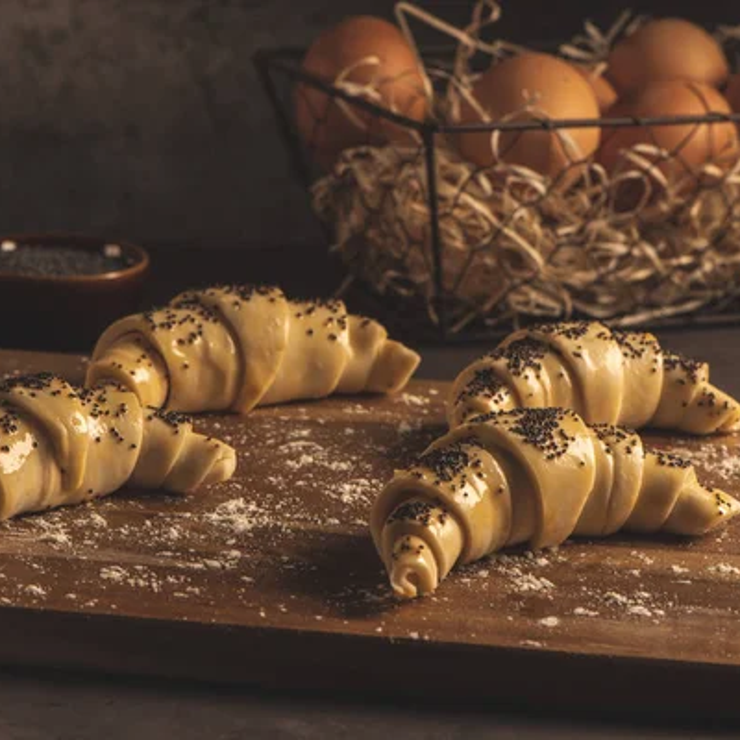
the spot at (150, 163) further from lens than the raw croissant @ (530, 494)
Answer: Yes
From this vantage point, how far off is the spot at (592, 161)?
Answer: The distance between the camera and the spot at (592, 161) comes out to 36.3 inches.
Give the depth of the brown ceramic bowl @ (50, 295) relative to the camera.
Answer: The brown ceramic bowl @ (50, 295) lies at roughly 35.4 inches from the camera.
the depth at the brown egg @ (382, 74)?
Answer: From where the picture was taken, the brown egg @ (382, 74) is about 36.6 inches away.
what is distance of the spot at (295, 15) to the camera
Answer: From the viewpoint of this photo, the spot at (295, 15) is 41.9 inches away.
What is the depth value of the spot at (685, 304)?
Answer: Measured from the camera, the spot at (685, 304) is 37.9 inches away.
Roughly how far is the raw croissant @ (530, 494) from the brown egg @ (382, 74) in the actual scene?
Answer: The Euclidean distance from the raw croissant @ (530, 494) to the brown egg @ (382, 74) measures 10.1 inches.
